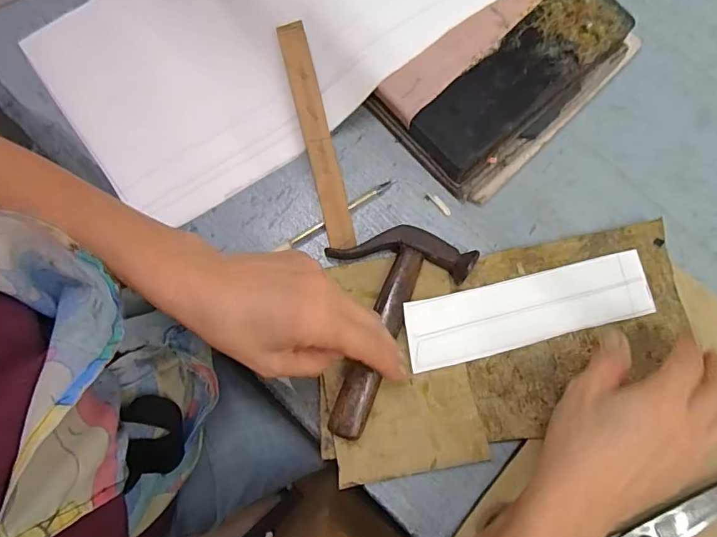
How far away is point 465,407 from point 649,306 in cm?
16.9

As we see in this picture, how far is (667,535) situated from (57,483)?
0.407m

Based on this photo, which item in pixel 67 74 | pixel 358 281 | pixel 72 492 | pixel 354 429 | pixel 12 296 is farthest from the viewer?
pixel 67 74

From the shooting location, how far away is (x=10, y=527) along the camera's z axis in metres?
0.222

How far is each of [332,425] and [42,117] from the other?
1.239 feet

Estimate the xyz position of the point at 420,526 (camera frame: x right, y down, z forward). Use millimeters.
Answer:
(47, 199, 365)

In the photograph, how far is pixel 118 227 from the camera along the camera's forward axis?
11.49 inches

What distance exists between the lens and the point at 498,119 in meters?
0.376

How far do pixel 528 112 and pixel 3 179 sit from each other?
1.217 feet

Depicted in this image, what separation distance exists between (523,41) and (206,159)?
0.943 feet

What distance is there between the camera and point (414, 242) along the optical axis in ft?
1.243

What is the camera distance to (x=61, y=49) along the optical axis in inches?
17.33

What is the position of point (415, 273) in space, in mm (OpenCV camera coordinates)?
(46, 4, 380)

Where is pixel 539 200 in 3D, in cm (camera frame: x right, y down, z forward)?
(15.6, -5.9, 40.8)

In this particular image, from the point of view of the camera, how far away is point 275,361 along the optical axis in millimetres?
296

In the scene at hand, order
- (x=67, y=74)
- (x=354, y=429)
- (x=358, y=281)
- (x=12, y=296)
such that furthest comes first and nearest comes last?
(x=67, y=74) → (x=358, y=281) → (x=354, y=429) → (x=12, y=296)

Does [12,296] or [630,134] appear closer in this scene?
[12,296]

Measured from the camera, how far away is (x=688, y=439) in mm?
289

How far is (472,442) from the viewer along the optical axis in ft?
1.200

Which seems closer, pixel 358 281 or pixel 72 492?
pixel 72 492

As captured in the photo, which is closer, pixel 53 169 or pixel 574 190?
pixel 53 169

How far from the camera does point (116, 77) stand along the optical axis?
16.83 inches

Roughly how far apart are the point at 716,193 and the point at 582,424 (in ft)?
0.850
